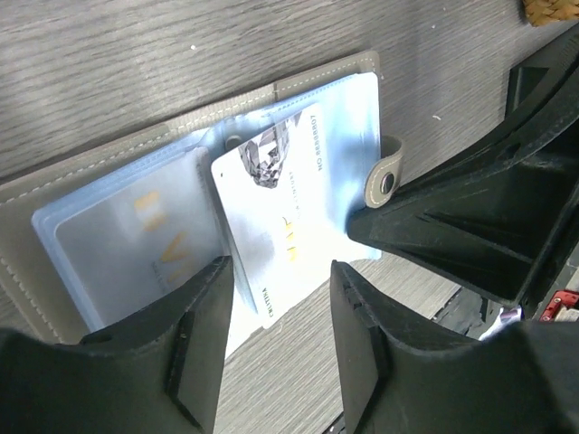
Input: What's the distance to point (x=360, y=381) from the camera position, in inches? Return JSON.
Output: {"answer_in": 3.5}
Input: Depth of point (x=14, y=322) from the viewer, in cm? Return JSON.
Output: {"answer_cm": 11.3}
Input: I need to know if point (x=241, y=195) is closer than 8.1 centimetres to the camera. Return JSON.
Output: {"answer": false}
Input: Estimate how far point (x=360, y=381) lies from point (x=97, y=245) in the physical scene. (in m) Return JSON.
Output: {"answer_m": 0.087}
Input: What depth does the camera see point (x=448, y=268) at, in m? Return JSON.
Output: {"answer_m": 0.178}
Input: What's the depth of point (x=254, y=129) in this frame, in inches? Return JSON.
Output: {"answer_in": 5.6}
